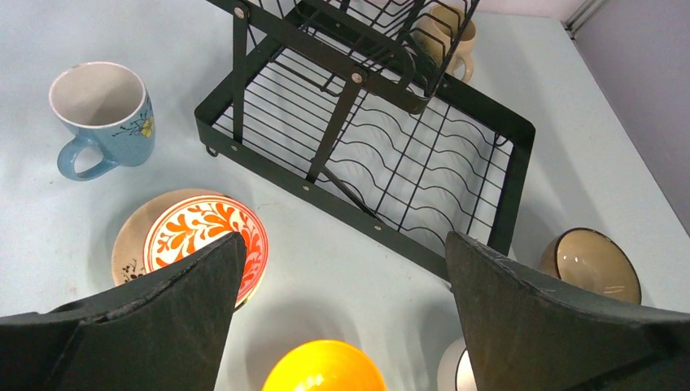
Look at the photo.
Relative to the gripper in the camera image, which side does the blue mug leave unoccupied, right or left? -> Right.
Hooking the blue mug and towing it leftward across the picture would take it which way, toward the centre or away from the centre? -> Away from the centre.
